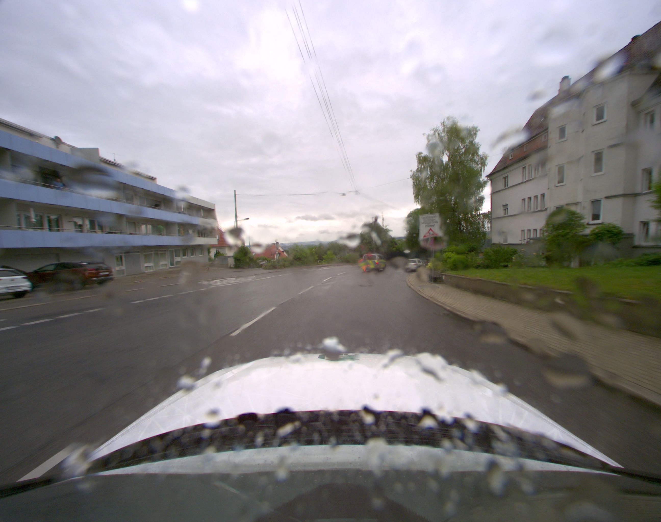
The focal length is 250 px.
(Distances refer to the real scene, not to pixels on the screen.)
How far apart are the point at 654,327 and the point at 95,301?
1554cm

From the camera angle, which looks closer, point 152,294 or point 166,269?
point 152,294

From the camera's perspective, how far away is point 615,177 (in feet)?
48.0

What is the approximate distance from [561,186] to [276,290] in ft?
70.0

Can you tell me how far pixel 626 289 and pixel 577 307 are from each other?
808 mm

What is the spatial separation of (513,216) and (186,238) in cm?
3781

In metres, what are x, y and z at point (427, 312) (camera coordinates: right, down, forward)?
(2.66, 1.51, 7.11)

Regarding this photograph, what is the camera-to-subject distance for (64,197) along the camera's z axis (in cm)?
1690

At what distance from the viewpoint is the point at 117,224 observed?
2211cm

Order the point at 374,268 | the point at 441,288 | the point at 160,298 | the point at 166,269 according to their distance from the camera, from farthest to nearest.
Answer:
the point at 166,269 → the point at 374,268 → the point at 441,288 → the point at 160,298

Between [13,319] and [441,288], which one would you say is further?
[441,288]

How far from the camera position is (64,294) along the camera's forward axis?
12.7m

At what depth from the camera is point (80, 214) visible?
19.6 m

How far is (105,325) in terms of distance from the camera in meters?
5.98

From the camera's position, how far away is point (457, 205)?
2957 centimetres

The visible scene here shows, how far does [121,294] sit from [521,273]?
16478 mm

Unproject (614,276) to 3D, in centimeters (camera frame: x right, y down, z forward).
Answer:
(665, 40, 589)

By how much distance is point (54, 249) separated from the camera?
1750 cm

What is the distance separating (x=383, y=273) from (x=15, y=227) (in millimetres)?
26590

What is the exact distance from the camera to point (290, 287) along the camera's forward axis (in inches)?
539

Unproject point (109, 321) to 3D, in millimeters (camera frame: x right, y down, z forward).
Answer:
(-5853, 1584, 6417)

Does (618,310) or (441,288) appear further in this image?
(441,288)

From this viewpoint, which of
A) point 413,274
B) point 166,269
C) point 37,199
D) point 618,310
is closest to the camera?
point 618,310
